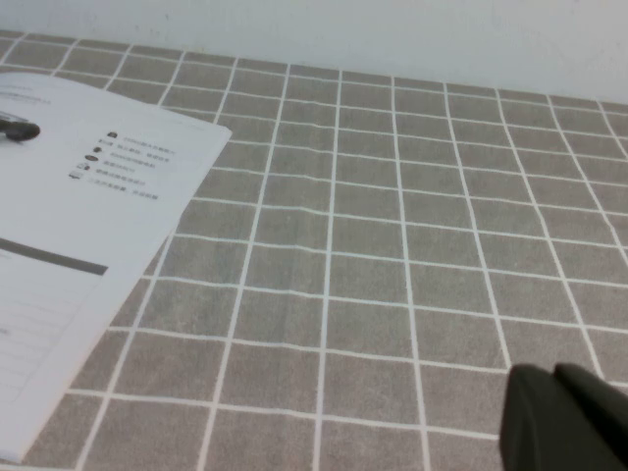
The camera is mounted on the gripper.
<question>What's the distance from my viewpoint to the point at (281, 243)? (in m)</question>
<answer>It's roughly 0.357 m from the lens.</answer>
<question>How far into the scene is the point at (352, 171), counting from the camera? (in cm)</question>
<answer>Around 42.6 cm.</answer>
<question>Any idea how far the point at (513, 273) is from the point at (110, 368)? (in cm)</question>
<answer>Straight line: 23.4 cm.</answer>
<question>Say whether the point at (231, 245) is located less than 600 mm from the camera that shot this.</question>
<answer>yes</answer>
